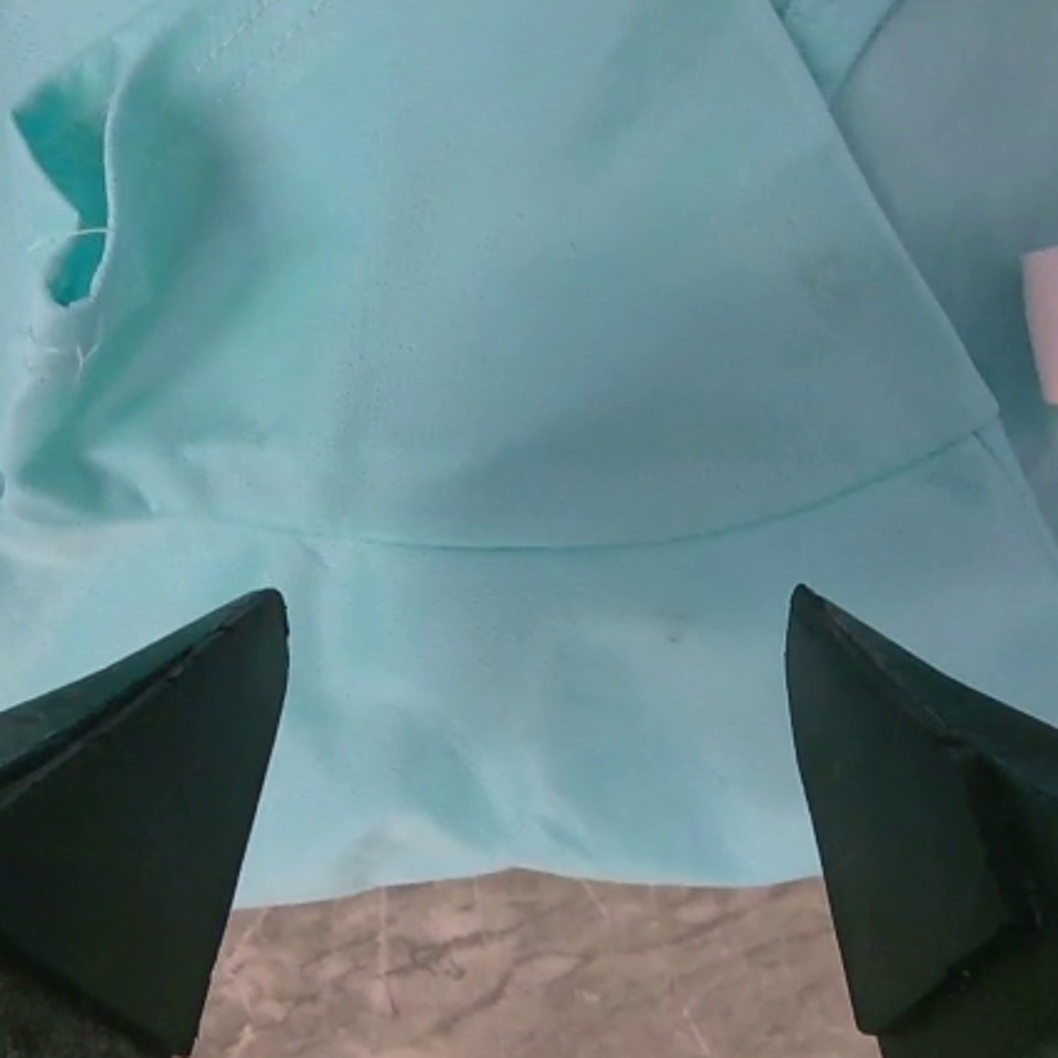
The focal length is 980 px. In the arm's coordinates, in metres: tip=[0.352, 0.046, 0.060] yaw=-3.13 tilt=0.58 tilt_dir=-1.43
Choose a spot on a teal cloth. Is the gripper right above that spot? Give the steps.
Teal cloth: pixel (510, 283)
Going straight down, the gripper lands at: (564, 516)
Error right in the picture ≈ -0.009 m
Error up in the picture ≈ 0.045 m
Picture right, in the arm's axes = (cos(yaw), sin(yaw)) = (cos(-3.13), sin(-3.13)) = (-1.000, -0.012)
Picture up, in the arm's axes = (-sin(yaw), cos(yaw)) = (0.012, -1.000)
Move = error right * picture right + error up * picture up = -0.009 * (-1.000, -0.012) + 0.045 * (0.012, -1.000) = (0.010, -0.045) m
New position = tip + move = (0.352, 0.046) + (0.010, -0.045) = (0.362, 0.001) m
Length of the move = sqrt(0.010^2 + (-0.045)^2) = 0.046 m
Lined up (within 0.02 m)? 0.046 >= 0.02, so no
